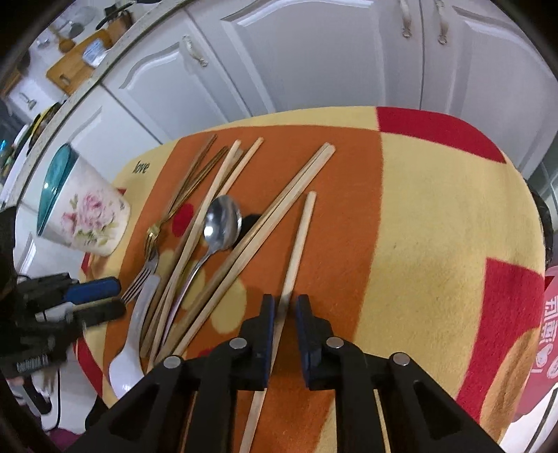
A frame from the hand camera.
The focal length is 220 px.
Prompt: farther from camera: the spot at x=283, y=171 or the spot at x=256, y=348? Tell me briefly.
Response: Looks like the spot at x=283, y=171.

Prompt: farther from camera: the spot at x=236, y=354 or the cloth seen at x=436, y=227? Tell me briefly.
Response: Looks like the cloth seen at x=436, y=227.

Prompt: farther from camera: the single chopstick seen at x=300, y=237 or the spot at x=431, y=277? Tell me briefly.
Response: Looks like the single chopstick seen at x=300, y=237.

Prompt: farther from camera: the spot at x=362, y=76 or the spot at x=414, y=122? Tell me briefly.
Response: Looks like the spot at x=362, y=76.

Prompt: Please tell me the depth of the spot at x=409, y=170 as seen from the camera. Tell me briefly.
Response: 13.5 cm from the camera.

